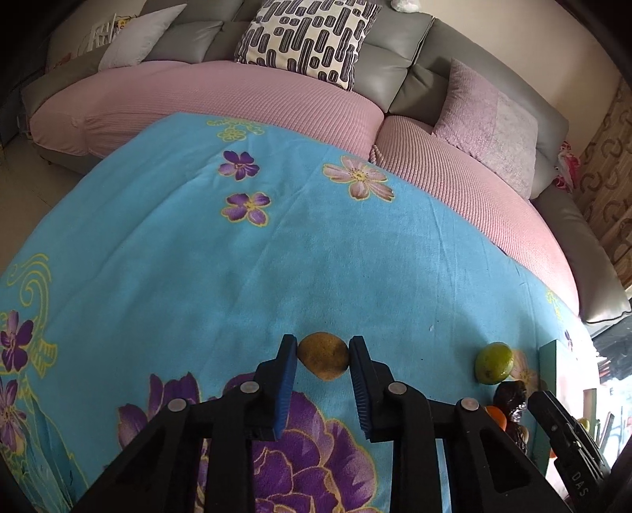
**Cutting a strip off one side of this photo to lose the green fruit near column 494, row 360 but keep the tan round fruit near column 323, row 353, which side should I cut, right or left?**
right

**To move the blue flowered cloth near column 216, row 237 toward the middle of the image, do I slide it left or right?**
right

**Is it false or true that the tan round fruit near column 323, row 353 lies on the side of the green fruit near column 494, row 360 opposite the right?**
true

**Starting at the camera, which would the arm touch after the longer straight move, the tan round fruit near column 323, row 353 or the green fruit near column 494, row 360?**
the green fruit

